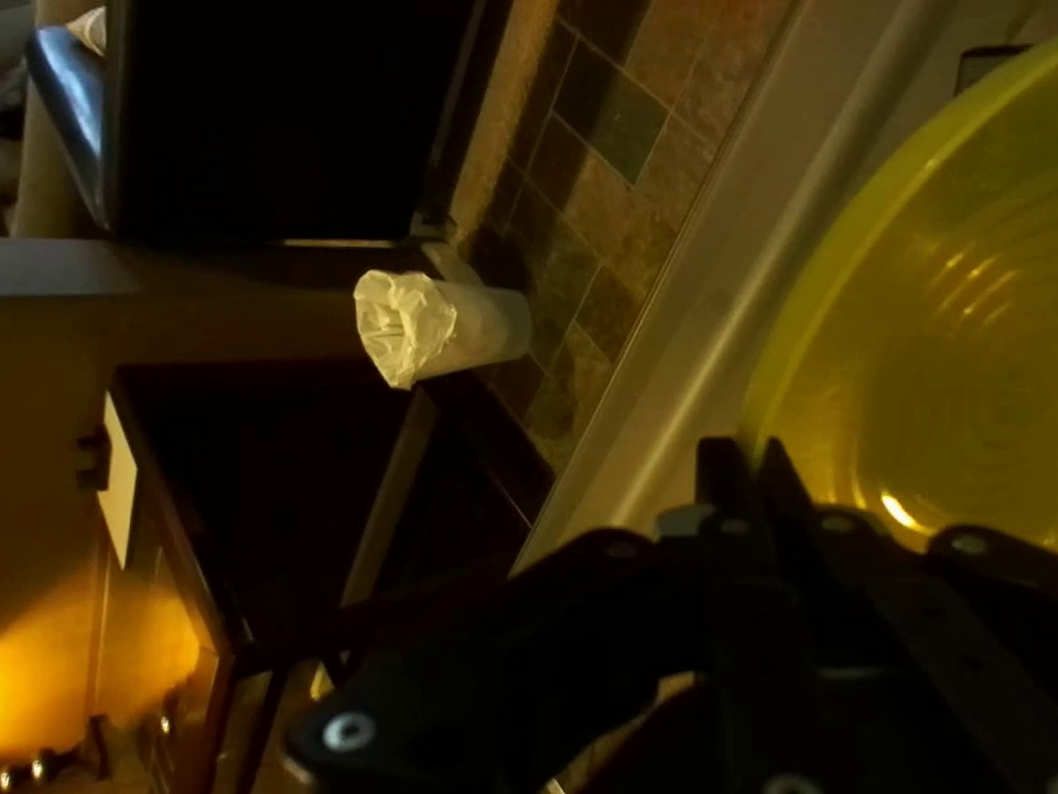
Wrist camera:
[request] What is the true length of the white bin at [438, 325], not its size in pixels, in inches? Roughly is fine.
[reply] 15 in.
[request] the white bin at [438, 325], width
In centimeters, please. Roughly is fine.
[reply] 20 cm.
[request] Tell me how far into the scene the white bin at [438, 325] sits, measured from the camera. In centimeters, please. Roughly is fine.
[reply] 165 cm.
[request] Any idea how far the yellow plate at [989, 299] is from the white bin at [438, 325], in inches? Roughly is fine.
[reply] 60 in.
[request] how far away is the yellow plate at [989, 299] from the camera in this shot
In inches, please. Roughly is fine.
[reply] 7 in.
